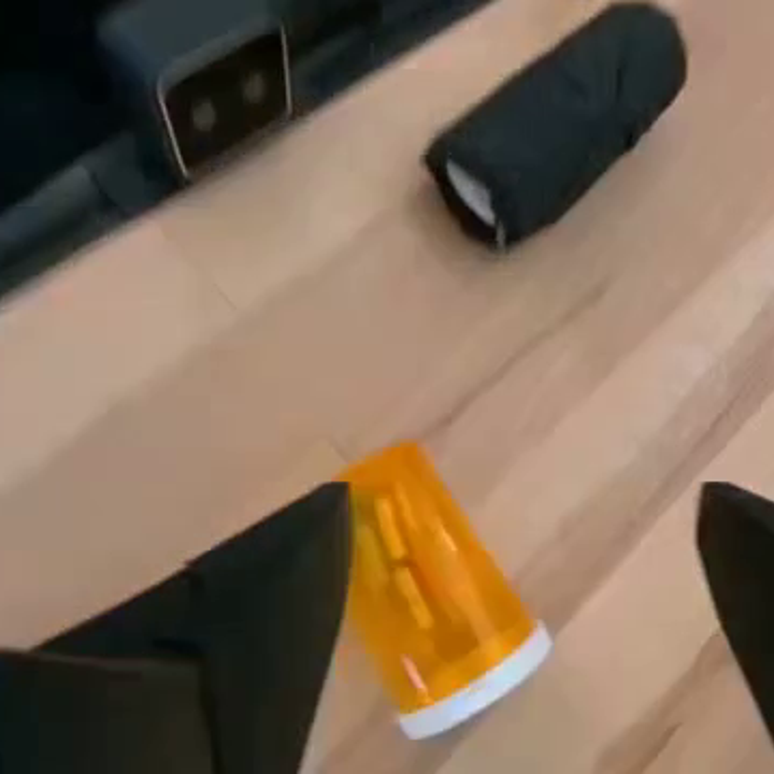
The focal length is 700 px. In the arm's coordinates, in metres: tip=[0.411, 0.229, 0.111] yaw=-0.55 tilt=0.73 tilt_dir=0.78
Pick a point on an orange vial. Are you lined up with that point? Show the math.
Orange vial: at (435, 577)
Spot straight below the gripper: (436, 557)
Error right in the image ≈ 0.000 m
Error up in the image ≈ -0.005 m
Image right, in the arm's axes = (cos(yaw), sin(yaw)) = (cos(-0.55), sin(-0.55)) = (0.853, -0.523)
Image up, in the arm's axes = (-sin(yaw), cos(yaw)) = (0.523, 0.853)
Move = error right × image right + error up × image up = 0.000 × (0.853, -0.523) + (-0.005) × (0.523, 0.853) = (-0.003, -0.004) m
Target = tip + move = (0.411, 0.229) + (-0.003, -0.004) = (0.408, 0.225) m
Distance to move = √((-0.003)² + (-0.004)²) = 0.005 m
Lined up (within 0.02 m)? 0.005 < 0.02, so yes
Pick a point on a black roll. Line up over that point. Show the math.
Black roll: at (560, 119)
Spot straight below the gripper: (436, 557)
Error right in the image ≈ 0.040 m
Error up in the image ≈ 0.144 m
Image right, in the arm's axes = (cos(yaw), sin(yaw)) = (cos(-0.55), sin(-0.55)) = (0.853, -0.523)
Image up, in the arm's axes = (-sin(yaw), cos(yaw)) = (0.523, 0.853)
Move = error right × image right + error up × image up = 0.040 × (0.853, -0.523) + 0.144 × (0.523, 0.853) = (0.109, 0.102) m
Target = tip + move = (0.411, 0.229) + (0.109, 0.102) = (0.520, 0.331) m
Distance to move = √(0.109² + 0.102²) = 0.149 m
Lined up already (within 0.02 m)? 0.149 ≥ 0.02, so no
